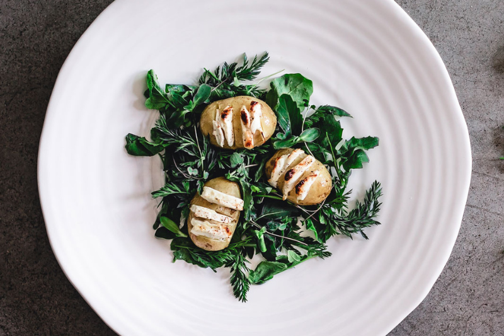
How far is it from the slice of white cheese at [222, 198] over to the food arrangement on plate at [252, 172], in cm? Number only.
3.6
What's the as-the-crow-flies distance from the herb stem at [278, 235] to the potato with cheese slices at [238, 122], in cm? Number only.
8.6
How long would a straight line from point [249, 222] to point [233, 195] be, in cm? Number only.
2.5
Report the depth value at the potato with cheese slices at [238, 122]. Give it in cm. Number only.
29.1
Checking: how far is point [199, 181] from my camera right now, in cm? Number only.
30.7
